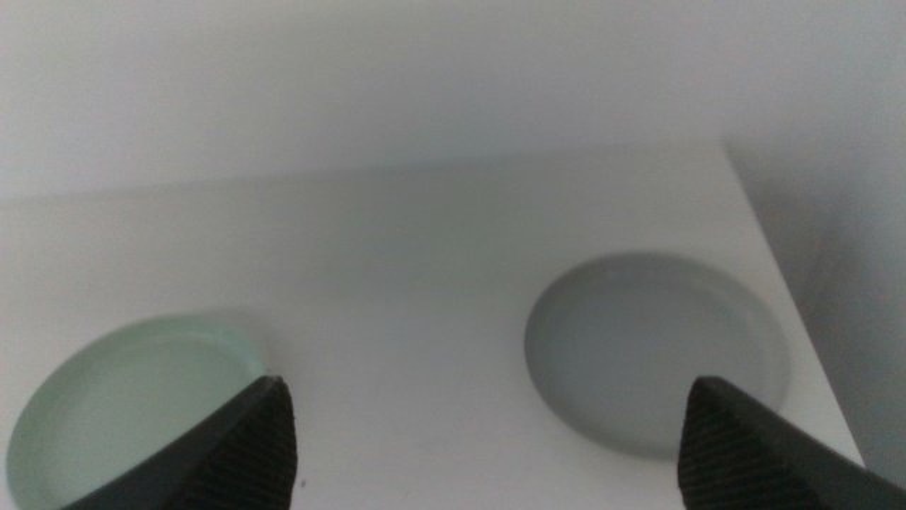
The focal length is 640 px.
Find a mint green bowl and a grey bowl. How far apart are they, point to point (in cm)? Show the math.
Mint green bowl: pixel (135, 404), depth ≈ 49.8 cm
Grey bowl: pixel (658, 352), depth ≈ 47.8 cm
Offset across the image ≈ 40.1 cm
Depth offset = 49.8 - 47.8 = 2.0 cm
Distance = sqrt(offset across the image^2 + depth offset^2) = sqrt(40.1^2 + 2.0^2) = 40.1 cm
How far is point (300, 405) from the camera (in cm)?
48.9
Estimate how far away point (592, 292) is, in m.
0.519
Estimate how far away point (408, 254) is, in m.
0.585
